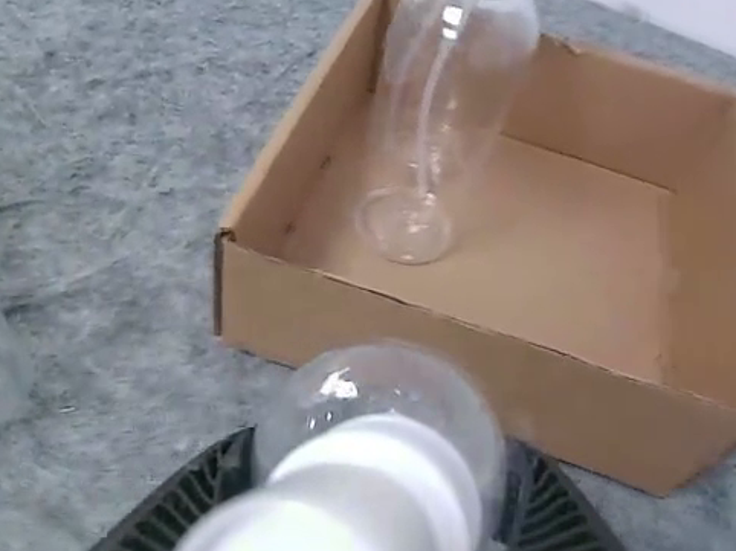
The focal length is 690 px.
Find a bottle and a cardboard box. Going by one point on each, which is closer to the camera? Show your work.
Bottle: pixel (461, 38), depth ~ 19.3 cm
Cardboard box: pixel (600, 293), depth ~ 26.3 cm
Comparison: 19.3 < 26.3
Answer: bottle
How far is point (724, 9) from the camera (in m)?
0.383
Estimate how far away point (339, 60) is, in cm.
24.1
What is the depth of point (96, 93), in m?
0.280
